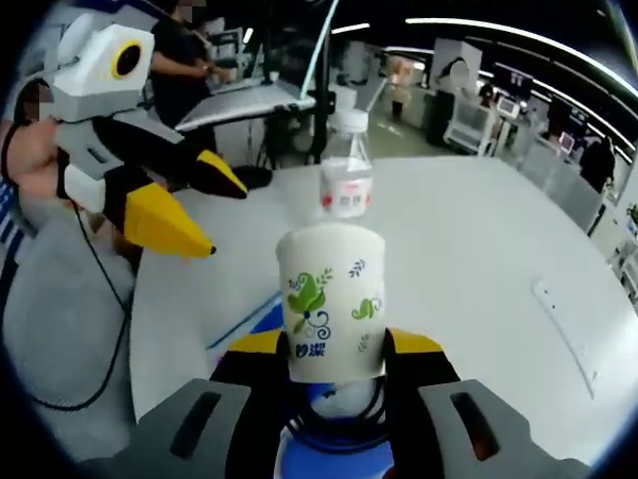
> how far apart pixel (271, 207) and pixel (331, 232)
(in cm) Answer in a sentence.
Taking depth into account, pixel (271, 207) and pixel (331, 232) are 26.7 cm apart.
> If I'm looking through this camera, how far away is pixel (184, 199), in cm? Answer in a sentence.
Along the camera's viewing axis, pixel (184, 199) is 38.2 cm out.
> Tell me how far into the scene pixel (467, 105) sits, measured from the camera. (in cm) Answer in a sentence.
The camera is separated from pixel (467, 105) by 168.7 cm.
> What's the distance from my viewpoint to pixel (398, 139), in cm? Answer in a sentence.
Measured from the camera, pixel (398, 139) is 286.9 cm away.
> distance from pixel (184, 199) to pixel (189, 120), in cm? Answer in a sentence.
The segment joining pixel (184, 199) and pixel (189, 120) has a length of 15.4 cm.
> So how far away from us is pixel (271, 207) in this picture, in cm? Answer in a sentence.
The image puts pixel (271, 207) at a depth of 36.4 cm.
